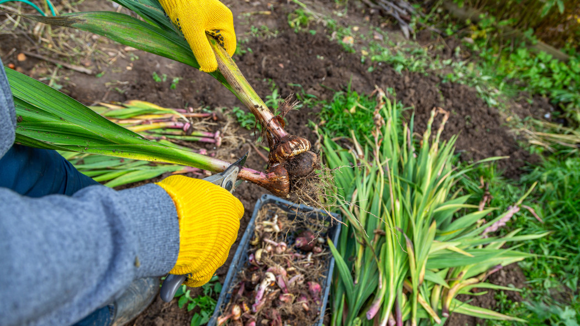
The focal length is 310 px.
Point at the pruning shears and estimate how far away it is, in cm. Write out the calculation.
Position in the image: (224, 183)
Endpoints: (164, 300), (246, 152)
Size in pixels = sqrt((246 - 164)^2 + (300 - 152)^2) = 169 px
Physical size ≈ 20.6 cm
Depth = focal length * physical size / size in pixels = 310 * 20.6 / 169 = 37.8 cm
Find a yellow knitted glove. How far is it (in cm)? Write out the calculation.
Position in the image: (203, 226)
Endpoints: (199, 179), (205, 282)
Size in pixels = sqrt((205 - 199)^2 + (282 - 179)^2) = 103 px
Physical size ≈ 10.4 cm
Depth = focal length * physical size / size in pixels = 310 * 10.4 / 103 = 31.3 cm
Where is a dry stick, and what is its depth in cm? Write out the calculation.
Position in the image: (60, 63)
Endpoints: (22, 51), (92, 73)
Size in pixels = sqrt((92 - 22)^2 + (73 - 51)^2) = 73 px
Physical size ≈ 17.2 cm
Depth = focal length * physical size / size in pixels = 310 * 17.2 / 73 = 73.0 cm
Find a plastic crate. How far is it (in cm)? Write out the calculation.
Position in the image: (244, 245)
Endpoints: (207, 323), (337, 214)
Size in pixels = sqrt((337 - 207)^2 + (323 - 214)^2) = 170 px
Physical size ≈ 27.3 cm
Depth = focal length * physical size / size in pixels = 310 * 27.3 / 170 = 49.8 cm
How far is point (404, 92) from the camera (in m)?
0.764
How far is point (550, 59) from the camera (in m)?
0.929
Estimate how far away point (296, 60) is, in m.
0.782
